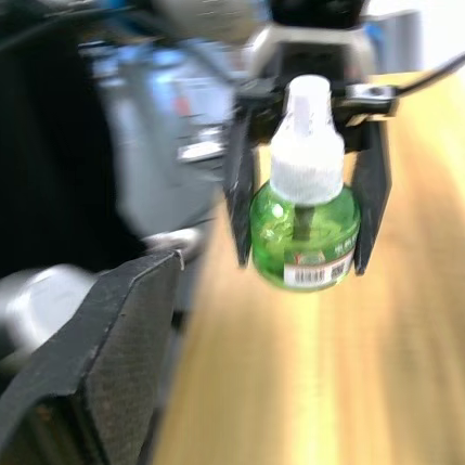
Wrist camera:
Robot gripper fingers open to 1 centimetre: is the white cap located at 307,146 narrow enough to fit between them?
1: No
2: Yes
-> 1
Looking through the camera, how would the bottle located at 305,214 have to move, left/right, up/down and forward/back, to end up at the white cap located at 307,146?
1: right 0.0 centimetres, then up 2.1 centimetres, then back 1.3 centimetres
2: right 0.0 centimetres, then down 2.1 centimetres, then back 1.3 centimetres
-> 1
